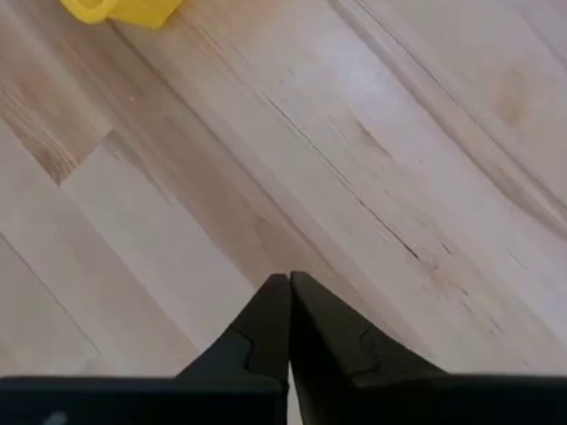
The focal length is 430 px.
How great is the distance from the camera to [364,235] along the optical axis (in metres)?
0.20

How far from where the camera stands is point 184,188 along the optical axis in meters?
0.21

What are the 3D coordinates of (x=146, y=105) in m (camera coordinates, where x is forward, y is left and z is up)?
(0.205, 0.068, 0.053)

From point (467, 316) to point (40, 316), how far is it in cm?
21.5

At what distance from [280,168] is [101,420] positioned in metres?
0.17

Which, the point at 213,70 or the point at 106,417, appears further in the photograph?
the point at 213,70

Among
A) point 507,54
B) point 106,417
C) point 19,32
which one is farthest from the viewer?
point 19,32

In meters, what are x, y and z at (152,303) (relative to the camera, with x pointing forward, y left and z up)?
(0.211, 0.067, -0.046)

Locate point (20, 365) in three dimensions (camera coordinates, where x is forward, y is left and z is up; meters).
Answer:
(0.221, 0.146, -0.085)

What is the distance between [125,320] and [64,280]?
3.9 centimetres

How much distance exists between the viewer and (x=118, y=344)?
0.21 meters

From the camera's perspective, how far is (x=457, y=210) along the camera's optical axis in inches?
7.67

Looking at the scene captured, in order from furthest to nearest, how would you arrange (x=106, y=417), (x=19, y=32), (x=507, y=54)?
(x=19, y=32)
(x=507, y=54)
(x=106, y=417)

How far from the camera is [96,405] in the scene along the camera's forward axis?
0.106ft

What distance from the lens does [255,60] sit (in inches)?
7.84

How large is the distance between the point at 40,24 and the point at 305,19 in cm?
13.5

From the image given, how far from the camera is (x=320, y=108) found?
0.20 m

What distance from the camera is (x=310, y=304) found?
3.32 inches

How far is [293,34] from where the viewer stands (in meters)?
0.20

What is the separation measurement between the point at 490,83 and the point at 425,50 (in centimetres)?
3.0

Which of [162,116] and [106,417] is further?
[162,116]

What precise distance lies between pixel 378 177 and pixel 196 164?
0.09 metres
